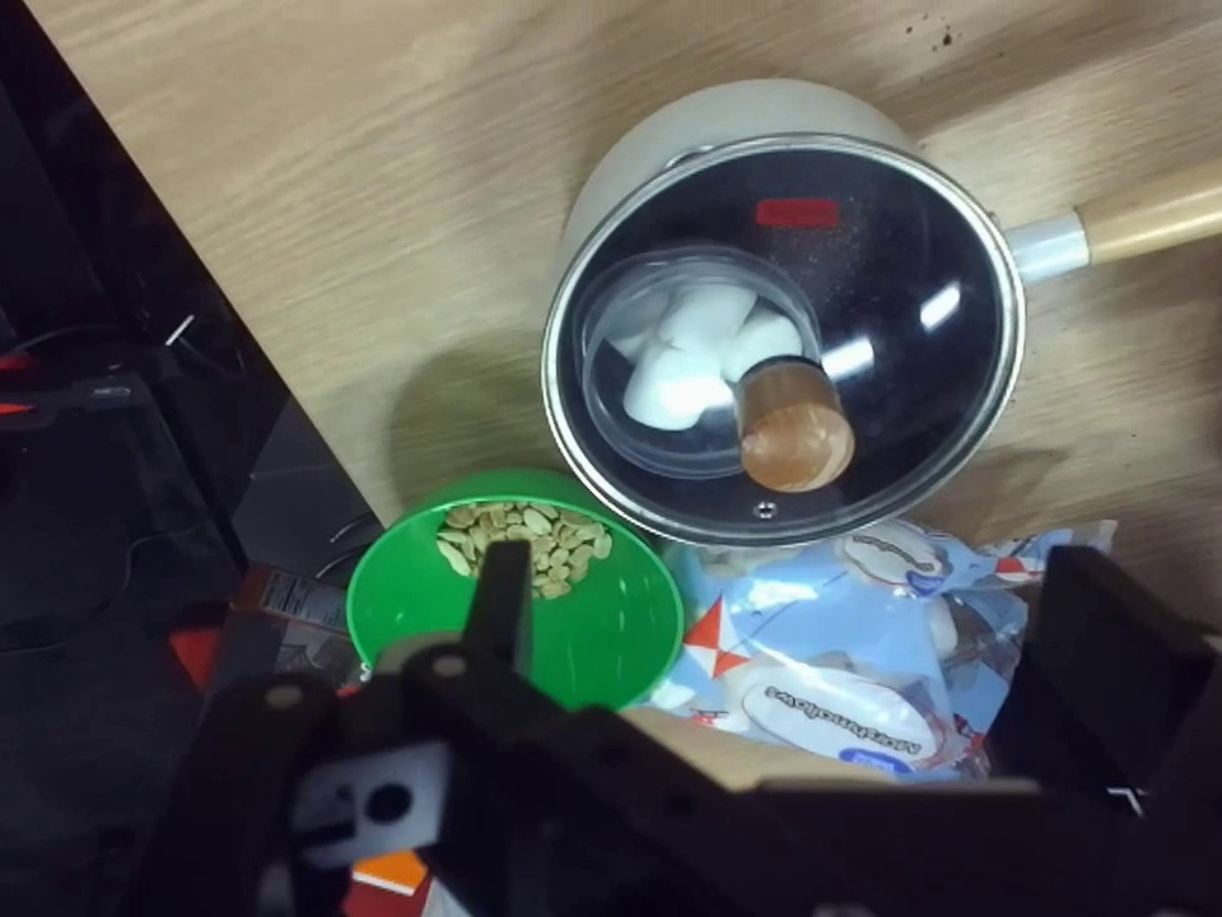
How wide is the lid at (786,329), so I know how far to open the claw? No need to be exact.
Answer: 6 inches
